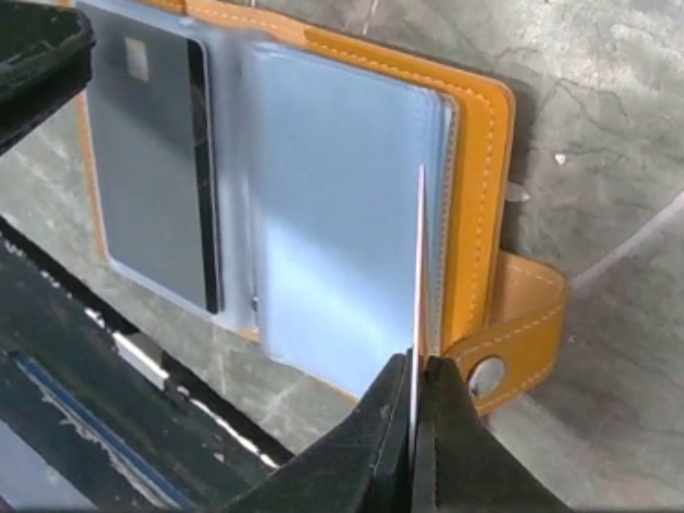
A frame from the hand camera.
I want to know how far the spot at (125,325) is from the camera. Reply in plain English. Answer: The camera sees the spot at (125,325) at a depth of 322 millimetres.
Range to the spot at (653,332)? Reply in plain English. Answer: The distance from the camera to the spot at (653,332) is 168 millimetres.
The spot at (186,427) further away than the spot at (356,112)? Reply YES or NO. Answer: YES
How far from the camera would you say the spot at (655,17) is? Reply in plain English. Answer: The spot at (655,17) appears at a camera distance of 143 millimetres.
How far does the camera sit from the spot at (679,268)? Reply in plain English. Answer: Seen from the camera, the spot at (679,268) lies at a depth of 159 millimetres.
